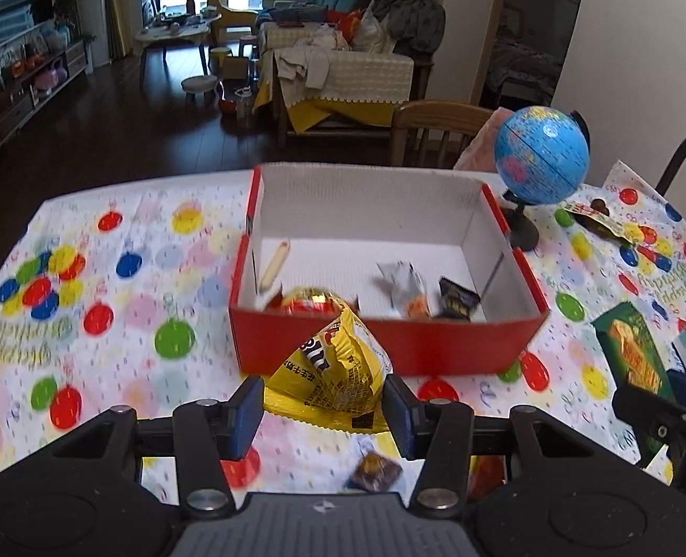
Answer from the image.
distance camera the spot at pixel (55, 20)
Answer in a sentence.
In camera coordinates, the spot at pixel (55, 20) has a depth of 8.4 feet.
does the spot at pixel (174, 164) sit further than 10 feet away from the lens
Reply YES or NO.
NO.
Tell me how far into the scene the spot at pixel (268, 145) sits, measured from the camera. Answer in a sentence.
The distance from the camera to the spot at pixel (268, 145) is 7.3 feet.
